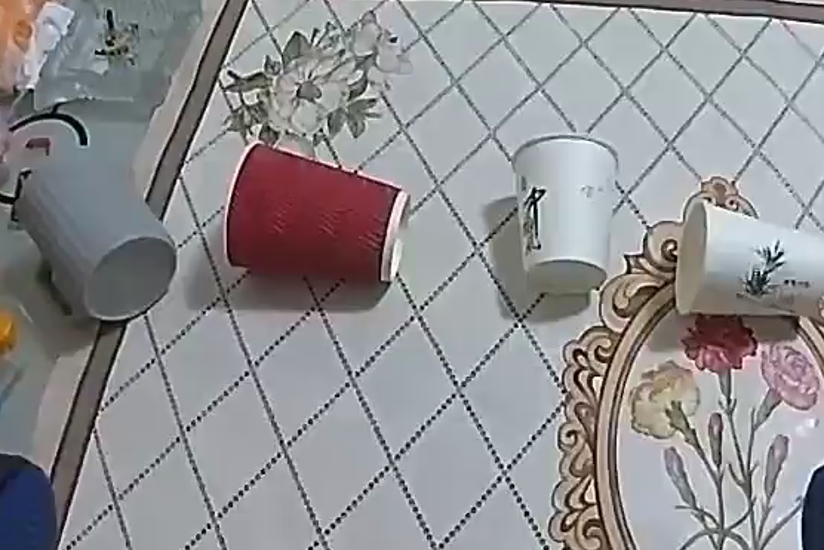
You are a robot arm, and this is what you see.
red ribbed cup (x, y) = (310, 217)
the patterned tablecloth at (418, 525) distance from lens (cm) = 51
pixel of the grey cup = (100, 246)
